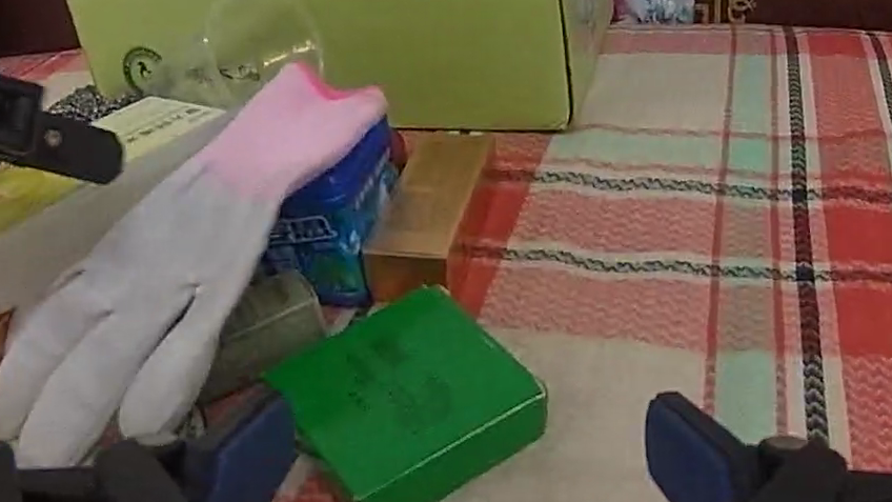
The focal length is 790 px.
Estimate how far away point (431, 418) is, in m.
0.208
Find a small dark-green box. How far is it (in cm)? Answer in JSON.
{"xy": [408, 402], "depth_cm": 21.3}
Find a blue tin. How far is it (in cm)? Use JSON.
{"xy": [320, 236], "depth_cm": 25.9}
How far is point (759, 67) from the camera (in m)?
0.382
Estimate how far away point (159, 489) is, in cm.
7.8
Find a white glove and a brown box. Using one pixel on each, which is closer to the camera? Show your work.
White glove: pixel (127, 336), depth: about 22.9 cm
Brown box: pixel (413, 249), depth: about 26.4 cm
Compare the depths: 22.9 < 26.4
Answer: white glove
